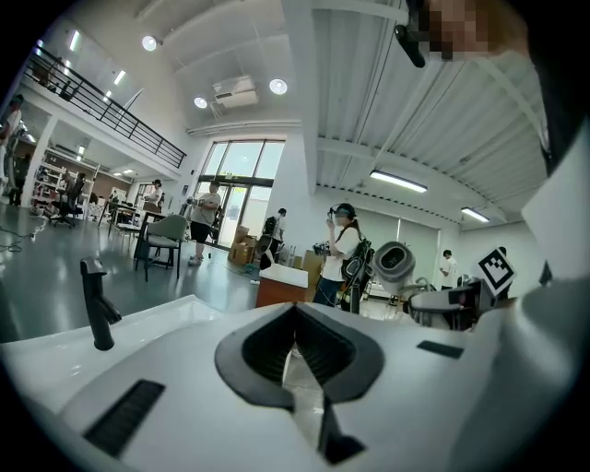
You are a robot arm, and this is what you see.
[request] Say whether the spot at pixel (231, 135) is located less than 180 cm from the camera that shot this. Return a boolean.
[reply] false
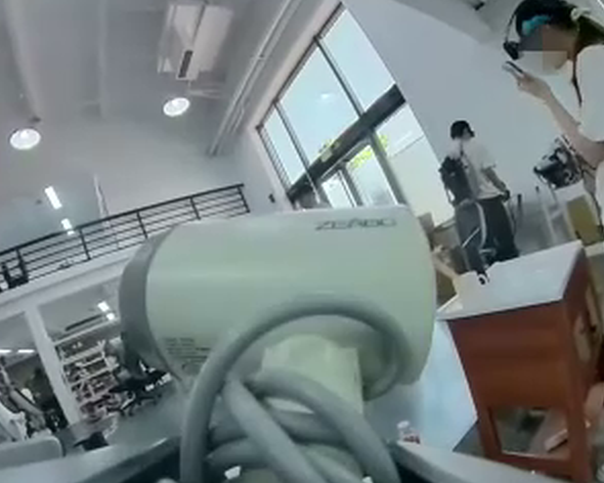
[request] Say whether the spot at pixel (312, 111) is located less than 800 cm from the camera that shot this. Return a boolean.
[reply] true
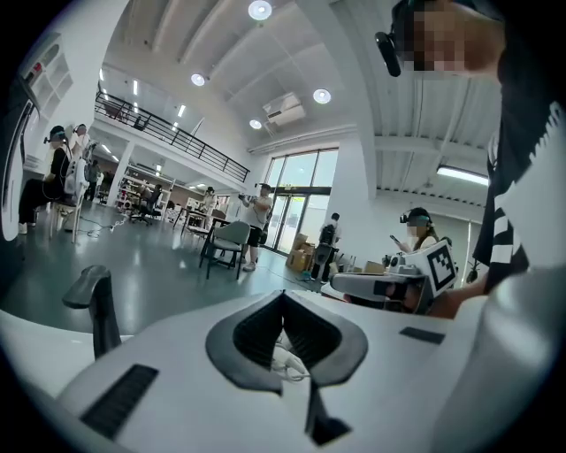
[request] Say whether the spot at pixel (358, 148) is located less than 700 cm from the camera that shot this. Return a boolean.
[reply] true
